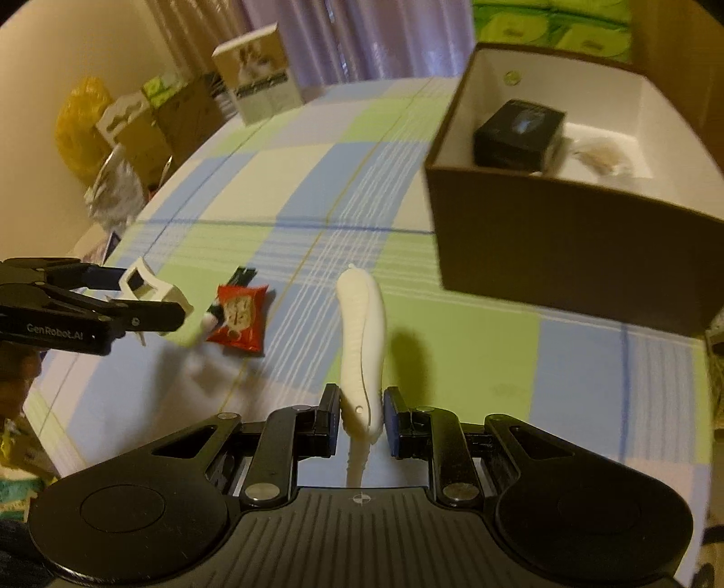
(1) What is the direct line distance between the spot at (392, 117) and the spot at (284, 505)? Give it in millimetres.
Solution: 546
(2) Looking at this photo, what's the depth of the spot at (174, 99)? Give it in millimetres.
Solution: 978
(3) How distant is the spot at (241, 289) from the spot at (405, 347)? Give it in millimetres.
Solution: 160
